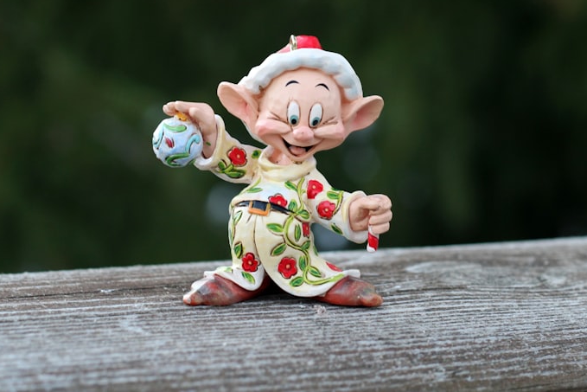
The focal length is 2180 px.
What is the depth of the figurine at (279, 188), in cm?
70.1
